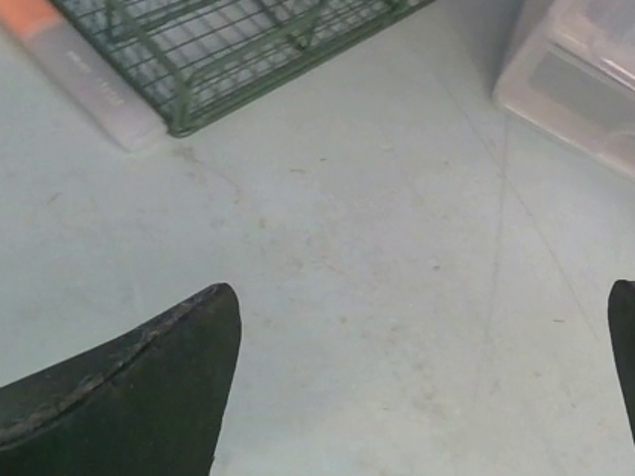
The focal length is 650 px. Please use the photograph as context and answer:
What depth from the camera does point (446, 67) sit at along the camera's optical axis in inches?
16.22

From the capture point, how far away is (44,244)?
1.000 feet

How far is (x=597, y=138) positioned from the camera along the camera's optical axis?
39.0cm

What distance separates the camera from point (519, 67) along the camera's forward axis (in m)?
0.38

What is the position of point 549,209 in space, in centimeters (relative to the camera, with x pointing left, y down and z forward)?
(-14.2, -1.8, 38.0)

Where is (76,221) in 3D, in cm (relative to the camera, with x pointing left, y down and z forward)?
(10.6, -0.8, 31.3)

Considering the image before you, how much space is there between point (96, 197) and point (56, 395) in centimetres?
24.1

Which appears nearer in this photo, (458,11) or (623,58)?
(623,58)

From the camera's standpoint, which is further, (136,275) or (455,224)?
(455,224)

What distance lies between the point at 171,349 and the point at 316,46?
11.88 inches

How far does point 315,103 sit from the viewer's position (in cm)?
37.4

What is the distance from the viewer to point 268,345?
0.31 meters

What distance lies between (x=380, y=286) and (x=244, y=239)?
71mm

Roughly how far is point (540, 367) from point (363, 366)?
0.320ft

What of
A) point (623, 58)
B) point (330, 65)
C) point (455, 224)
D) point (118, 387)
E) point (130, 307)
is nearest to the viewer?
point (118, 387)

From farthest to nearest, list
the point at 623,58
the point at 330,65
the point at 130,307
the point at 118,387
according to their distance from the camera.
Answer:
the point at 330,65
the point at 130,307
the point at 623,58
the point at 118,387

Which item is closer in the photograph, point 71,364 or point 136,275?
point 71,364

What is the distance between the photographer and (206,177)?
13.28 inches

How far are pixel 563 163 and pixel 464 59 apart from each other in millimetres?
95

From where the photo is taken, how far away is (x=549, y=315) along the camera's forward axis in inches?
13.66

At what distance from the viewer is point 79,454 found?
0.09 metres

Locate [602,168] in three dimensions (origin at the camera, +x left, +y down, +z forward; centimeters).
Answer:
(-18.9, -4.6, 40.6)
